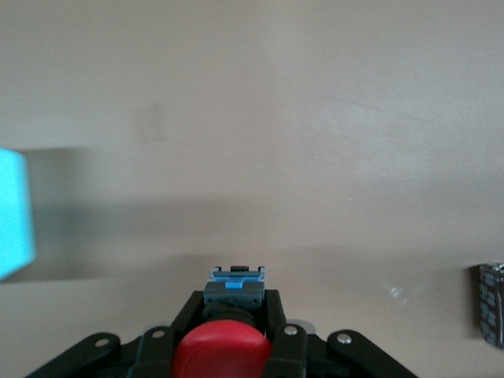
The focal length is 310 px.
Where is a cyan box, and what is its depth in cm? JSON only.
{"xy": [14, 213], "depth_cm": 23.1}
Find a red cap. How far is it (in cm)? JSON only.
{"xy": [220, 351], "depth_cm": 10.7}
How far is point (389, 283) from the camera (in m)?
0.257
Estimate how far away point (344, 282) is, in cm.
25.7
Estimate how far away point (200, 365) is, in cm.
10.7
